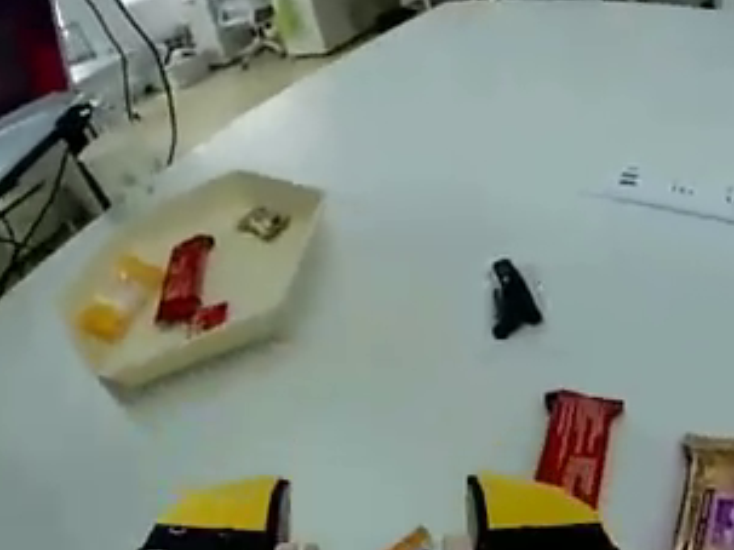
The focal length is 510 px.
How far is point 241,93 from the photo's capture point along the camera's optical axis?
11.264 feet

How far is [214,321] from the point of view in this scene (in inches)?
11.93

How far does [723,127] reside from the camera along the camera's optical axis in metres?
0.358

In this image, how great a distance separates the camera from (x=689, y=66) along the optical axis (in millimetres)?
465

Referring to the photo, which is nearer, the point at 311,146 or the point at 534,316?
the point at 534,316

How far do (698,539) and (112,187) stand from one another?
52.1 centimetres

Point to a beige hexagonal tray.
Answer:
[287,277]

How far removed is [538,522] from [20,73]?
0.753 meters

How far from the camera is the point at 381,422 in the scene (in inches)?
9.49

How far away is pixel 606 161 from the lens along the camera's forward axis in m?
0.361

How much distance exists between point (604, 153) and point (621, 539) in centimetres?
30.0

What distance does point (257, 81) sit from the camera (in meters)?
3.526

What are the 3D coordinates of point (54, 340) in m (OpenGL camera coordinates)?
(-0.255, -0.057, -0.361)

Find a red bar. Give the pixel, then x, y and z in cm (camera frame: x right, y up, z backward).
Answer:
(577,442), at (8.6, -7.0, -19.1)

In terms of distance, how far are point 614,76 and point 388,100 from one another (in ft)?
0.842

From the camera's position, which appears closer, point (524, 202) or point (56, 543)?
point (56, 543)

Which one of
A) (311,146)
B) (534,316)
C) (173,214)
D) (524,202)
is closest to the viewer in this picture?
(534,316)

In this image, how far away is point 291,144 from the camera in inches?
20.54

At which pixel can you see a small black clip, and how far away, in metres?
(512,296), 0.271 metres

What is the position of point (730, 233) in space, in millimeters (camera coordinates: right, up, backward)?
(232, 22, -267)
